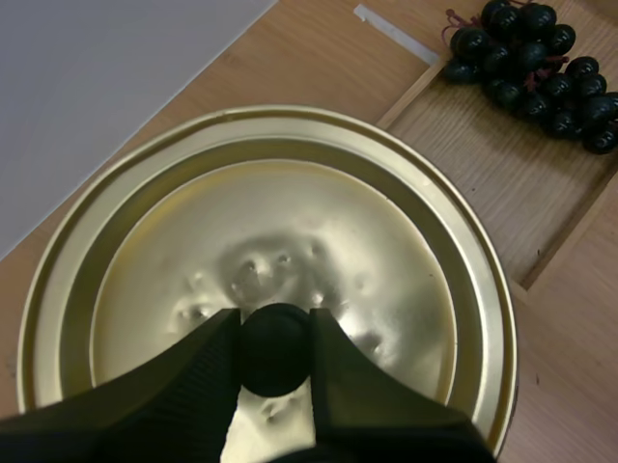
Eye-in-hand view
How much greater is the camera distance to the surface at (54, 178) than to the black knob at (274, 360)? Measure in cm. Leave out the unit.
17.8
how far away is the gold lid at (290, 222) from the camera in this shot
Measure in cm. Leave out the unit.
14.3
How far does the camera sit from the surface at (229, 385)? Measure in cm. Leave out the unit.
10.6
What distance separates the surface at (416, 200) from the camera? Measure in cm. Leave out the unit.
14.0
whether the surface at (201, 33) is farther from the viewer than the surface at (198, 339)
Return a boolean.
true
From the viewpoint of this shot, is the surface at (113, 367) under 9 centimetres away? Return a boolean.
false
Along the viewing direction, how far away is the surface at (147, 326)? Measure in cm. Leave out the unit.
13.6
